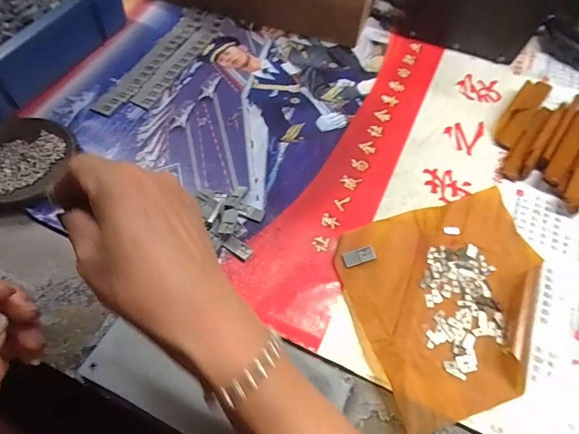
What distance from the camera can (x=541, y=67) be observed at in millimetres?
528

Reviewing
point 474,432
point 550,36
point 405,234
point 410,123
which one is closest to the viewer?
point 474,432

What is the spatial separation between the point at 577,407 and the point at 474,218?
17.7 centimetres

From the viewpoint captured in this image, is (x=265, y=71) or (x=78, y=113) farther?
(x=265, y=71)

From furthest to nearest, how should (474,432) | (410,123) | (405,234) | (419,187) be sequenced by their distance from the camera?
(410,123), (419,187), (405,234), (474,432)

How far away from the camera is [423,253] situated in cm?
37.1

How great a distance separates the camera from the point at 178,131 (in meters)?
0.45

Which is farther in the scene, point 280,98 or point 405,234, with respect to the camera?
point 280,98

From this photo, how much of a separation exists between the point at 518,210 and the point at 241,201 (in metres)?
0.28

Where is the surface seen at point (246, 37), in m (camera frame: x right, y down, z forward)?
(-0.059, -0.240, 0.535)

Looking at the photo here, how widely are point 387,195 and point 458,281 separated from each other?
10.9 centimetres

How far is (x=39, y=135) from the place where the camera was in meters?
0.42

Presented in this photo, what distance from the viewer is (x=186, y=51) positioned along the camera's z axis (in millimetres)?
507

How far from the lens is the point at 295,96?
1.587 ft

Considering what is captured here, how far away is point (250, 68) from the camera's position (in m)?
0.50

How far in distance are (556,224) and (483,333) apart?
155 mm

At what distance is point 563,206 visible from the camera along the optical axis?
1.345 feet

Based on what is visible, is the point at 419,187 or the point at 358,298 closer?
the point at 358,298

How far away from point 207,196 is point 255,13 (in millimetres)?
298

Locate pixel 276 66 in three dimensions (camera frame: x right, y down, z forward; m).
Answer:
(-0.017, -0.192, 0.509)

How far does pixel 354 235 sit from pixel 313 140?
0.13m

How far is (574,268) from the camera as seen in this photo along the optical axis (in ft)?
1.25

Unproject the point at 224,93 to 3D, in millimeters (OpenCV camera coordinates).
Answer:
(-78, -148, 478)
